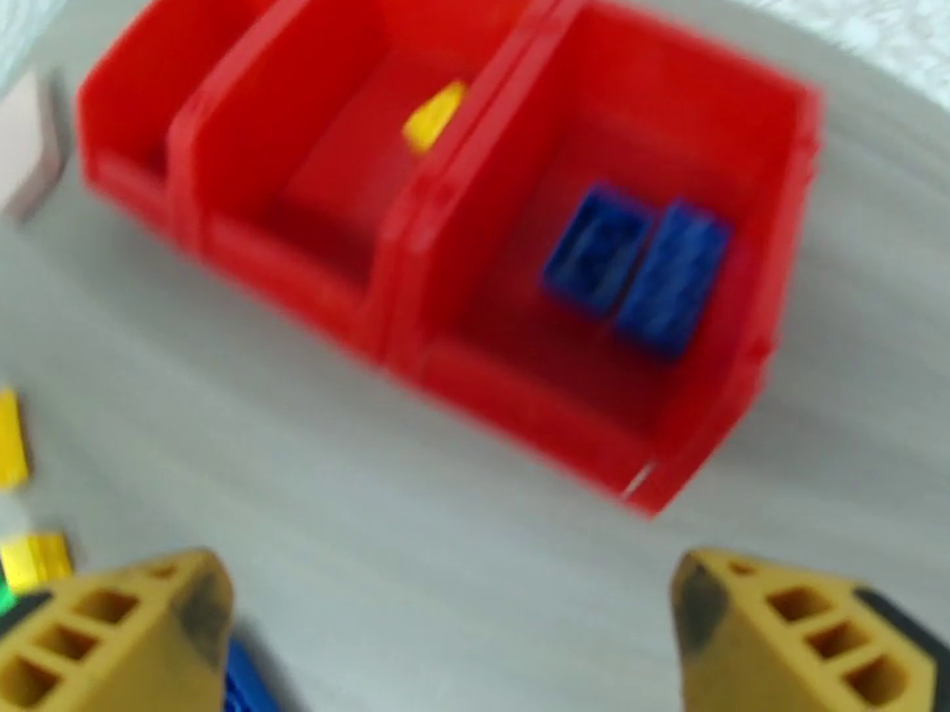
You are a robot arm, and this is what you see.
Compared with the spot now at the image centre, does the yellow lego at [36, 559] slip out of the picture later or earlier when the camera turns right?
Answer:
Earlier
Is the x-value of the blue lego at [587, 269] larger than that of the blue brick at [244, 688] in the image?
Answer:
Yes
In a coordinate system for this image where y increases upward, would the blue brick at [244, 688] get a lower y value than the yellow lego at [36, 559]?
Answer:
Yes
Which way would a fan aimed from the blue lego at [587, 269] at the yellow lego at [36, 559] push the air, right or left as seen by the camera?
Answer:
Left
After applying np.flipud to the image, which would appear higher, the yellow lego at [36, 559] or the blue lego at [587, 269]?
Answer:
The yellow lego
